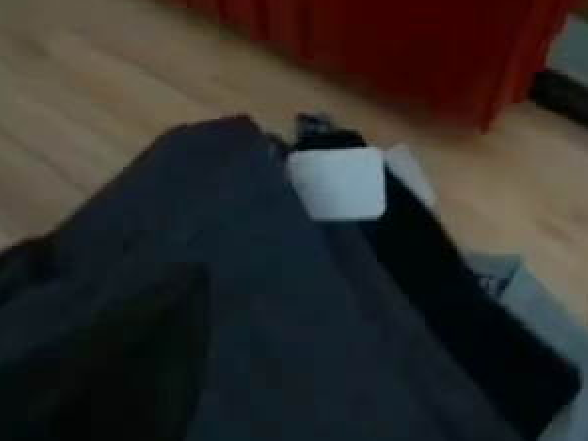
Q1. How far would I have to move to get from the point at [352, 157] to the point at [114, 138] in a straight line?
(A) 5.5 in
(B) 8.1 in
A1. (B)

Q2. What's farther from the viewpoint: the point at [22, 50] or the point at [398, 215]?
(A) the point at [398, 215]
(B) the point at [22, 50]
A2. (B)

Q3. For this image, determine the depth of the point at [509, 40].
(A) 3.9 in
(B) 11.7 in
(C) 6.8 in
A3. (B)

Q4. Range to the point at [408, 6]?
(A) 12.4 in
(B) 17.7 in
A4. (A)

